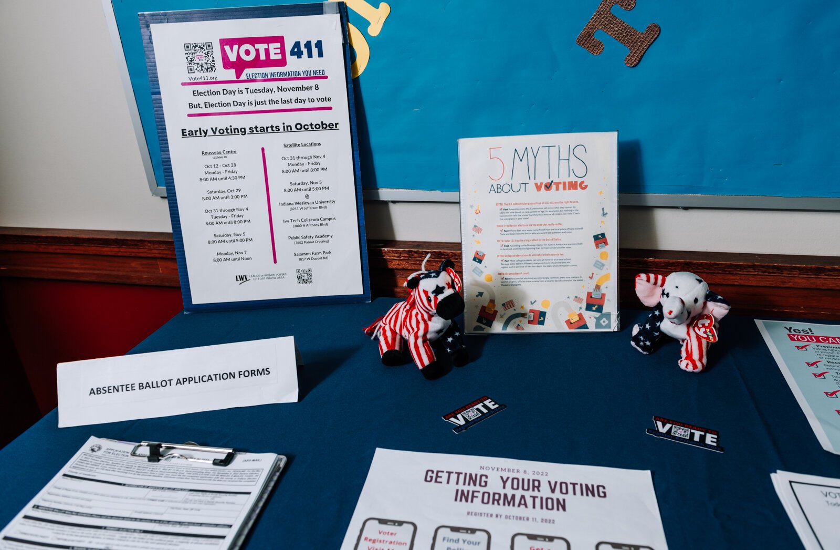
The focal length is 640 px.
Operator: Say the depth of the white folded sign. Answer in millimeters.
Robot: 765 mm.
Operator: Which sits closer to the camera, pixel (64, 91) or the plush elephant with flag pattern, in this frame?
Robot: The plush elephant with flag pattern.
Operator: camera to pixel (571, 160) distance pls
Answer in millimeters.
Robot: 857 mm.
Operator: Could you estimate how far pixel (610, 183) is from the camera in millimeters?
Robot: 857 mm.
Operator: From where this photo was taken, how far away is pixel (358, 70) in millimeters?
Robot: 911 mm.
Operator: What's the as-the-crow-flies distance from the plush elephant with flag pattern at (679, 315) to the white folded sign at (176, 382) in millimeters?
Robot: 602 mm.
